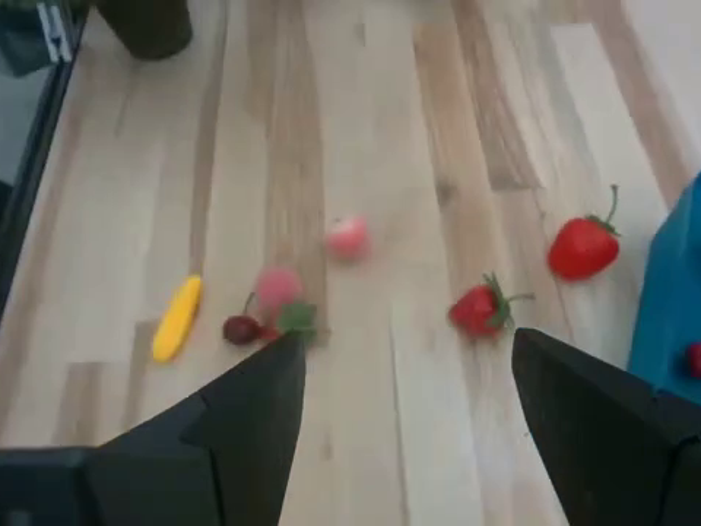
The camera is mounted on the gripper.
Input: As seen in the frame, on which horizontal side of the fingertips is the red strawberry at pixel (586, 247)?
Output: Right.
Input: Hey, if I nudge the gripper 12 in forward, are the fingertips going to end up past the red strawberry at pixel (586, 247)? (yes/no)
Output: Yes.
